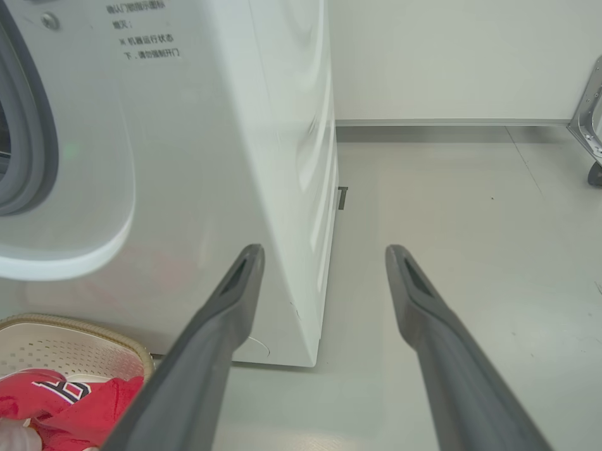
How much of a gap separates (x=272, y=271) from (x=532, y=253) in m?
0.528

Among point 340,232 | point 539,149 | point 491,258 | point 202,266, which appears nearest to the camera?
point 202,266

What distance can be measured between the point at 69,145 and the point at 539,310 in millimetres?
627

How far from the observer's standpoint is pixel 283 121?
0.875 feet

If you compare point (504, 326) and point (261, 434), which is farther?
point (504, 326)

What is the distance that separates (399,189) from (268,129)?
22.34 inches

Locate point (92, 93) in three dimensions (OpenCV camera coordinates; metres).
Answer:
(-0.131, -0.082, 0.200)

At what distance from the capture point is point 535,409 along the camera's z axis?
1.201 ft

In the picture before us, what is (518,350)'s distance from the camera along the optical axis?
1.401 ft

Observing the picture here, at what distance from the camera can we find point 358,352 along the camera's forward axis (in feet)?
1.514

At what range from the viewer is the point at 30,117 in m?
0.214

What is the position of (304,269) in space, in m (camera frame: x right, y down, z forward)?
(0.002, 0.050, 0.352)

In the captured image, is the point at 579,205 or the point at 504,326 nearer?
the point at 504,326

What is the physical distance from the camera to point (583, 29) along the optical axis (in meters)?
0.614

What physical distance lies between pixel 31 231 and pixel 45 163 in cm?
11.5

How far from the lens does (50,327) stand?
40.4 cm

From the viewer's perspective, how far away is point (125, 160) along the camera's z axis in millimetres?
229

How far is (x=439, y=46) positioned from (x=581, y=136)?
40.0cm

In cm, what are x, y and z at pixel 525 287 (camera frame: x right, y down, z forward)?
(37.6, 10.3, 50.2)

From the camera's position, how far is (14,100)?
0.677 ft

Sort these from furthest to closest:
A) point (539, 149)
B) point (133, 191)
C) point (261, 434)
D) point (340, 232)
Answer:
point (539, 149) > point (340, 232) > point (261, 434) > point (133, 191)

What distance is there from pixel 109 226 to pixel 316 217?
0.239m

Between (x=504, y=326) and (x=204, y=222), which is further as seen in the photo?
(x=504, y=326)
